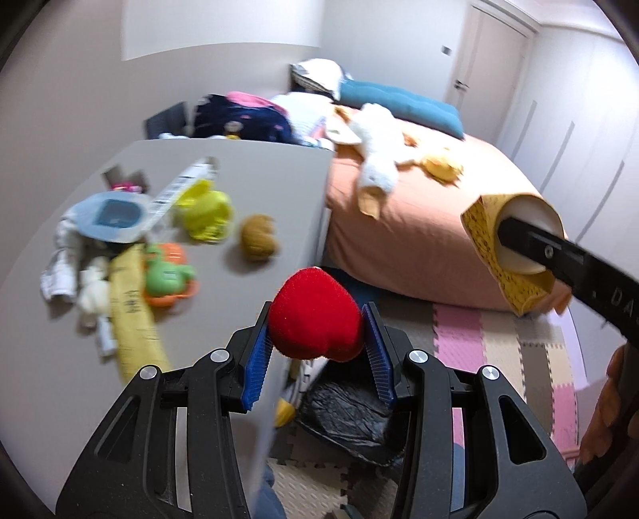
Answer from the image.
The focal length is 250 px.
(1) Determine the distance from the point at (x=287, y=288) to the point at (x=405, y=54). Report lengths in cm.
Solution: 306.8 cm
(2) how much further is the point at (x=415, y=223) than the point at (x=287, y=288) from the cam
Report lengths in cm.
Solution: 72.3 cm
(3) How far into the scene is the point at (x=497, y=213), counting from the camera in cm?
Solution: 11.3 cm
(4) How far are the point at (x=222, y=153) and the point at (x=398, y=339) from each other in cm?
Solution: 40.8 cm
